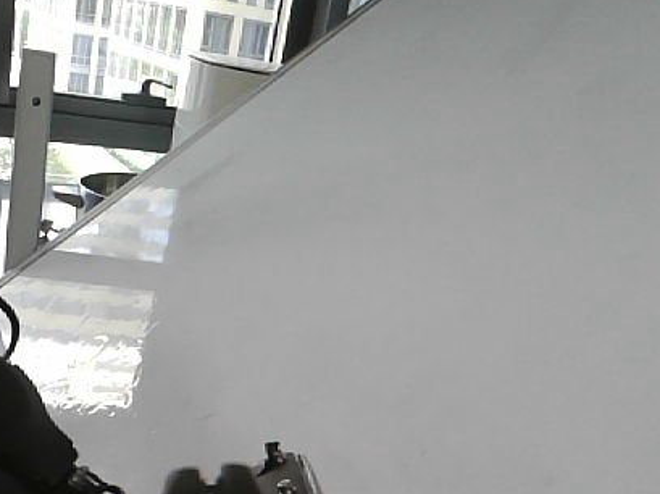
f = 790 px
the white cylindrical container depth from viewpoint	125.5 centimetres
